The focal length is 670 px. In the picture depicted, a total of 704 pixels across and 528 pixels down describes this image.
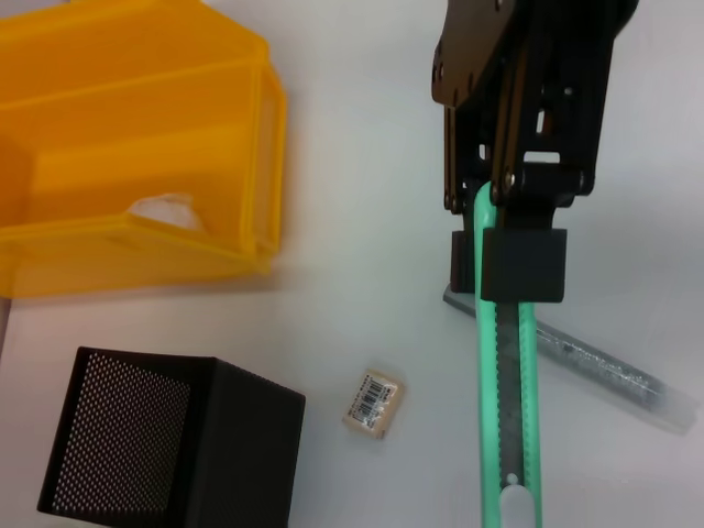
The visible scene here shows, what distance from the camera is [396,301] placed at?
0.380 m

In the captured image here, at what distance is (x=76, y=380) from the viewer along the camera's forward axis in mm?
300

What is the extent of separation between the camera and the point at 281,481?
346 millimetres

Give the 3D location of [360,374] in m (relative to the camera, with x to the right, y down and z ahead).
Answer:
(0.009, 0.060, 0.373)

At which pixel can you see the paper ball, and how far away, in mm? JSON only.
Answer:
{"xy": [165, 210], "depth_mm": 397}

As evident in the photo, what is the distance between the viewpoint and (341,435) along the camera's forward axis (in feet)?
1.197

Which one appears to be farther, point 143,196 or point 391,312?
point 143,196

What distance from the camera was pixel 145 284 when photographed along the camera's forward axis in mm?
419

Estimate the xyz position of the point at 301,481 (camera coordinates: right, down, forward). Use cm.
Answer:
(-2.3, 11.6, 36.4)

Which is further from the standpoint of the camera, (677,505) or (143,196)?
(143,196)

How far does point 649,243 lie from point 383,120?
17.2 centimetres

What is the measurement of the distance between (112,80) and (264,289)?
6.24 inches

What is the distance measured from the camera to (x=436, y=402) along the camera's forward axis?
0.355 meters

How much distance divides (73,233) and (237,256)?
0.254ft

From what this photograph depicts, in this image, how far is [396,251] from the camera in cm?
39.1

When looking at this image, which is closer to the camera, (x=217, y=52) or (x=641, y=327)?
(x=641, y=327)

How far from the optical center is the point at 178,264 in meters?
0.367

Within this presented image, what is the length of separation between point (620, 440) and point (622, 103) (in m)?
0.184
